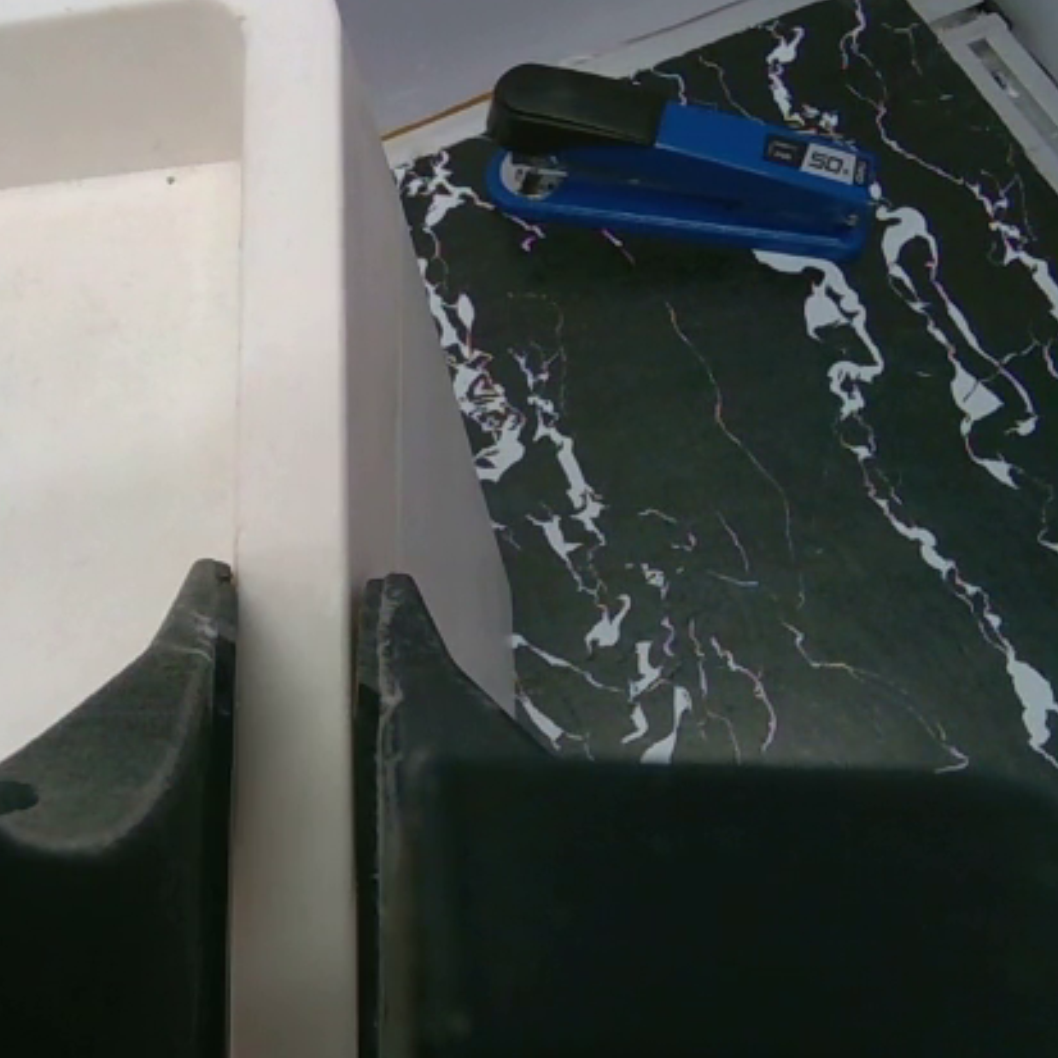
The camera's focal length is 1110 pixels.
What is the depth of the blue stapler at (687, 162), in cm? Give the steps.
Actual size ≈ 14.4 cm
Edges: (491, 136), (867, 187)
Size in pixels = √((867 - 491)² + (187 - 136)²) = 379 px
Depth = focal length · actual size / size in pixels = 1110 · 14.4 / 379 = 42.2 cm
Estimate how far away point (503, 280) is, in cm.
46.4
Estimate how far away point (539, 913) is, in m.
0.03
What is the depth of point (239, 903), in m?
0.11
